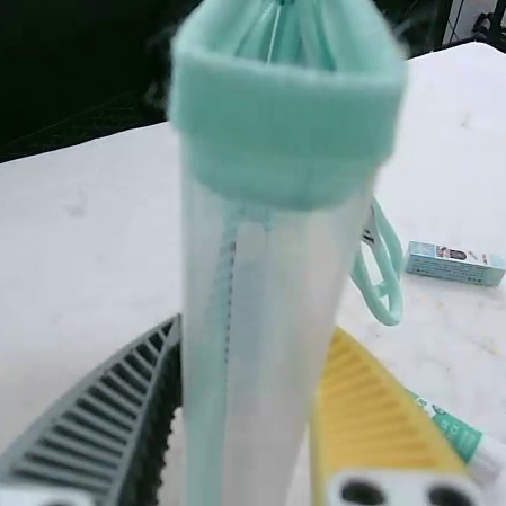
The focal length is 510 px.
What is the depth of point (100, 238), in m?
0.361
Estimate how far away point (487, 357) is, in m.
0.273
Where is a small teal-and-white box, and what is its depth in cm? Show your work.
Position in the image: (432, 260)
Opposite edges: (453, 279), (458, 249)
Size in pixels = sqrt((458 - 453)^2 + (279 - 249)^2) = 30 px
Real size ≈ 1.9 cm
Depth = focal length * real size / size in pixels = 510 * 1.9 / 30 = 32.3 cm
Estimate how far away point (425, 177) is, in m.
0.406
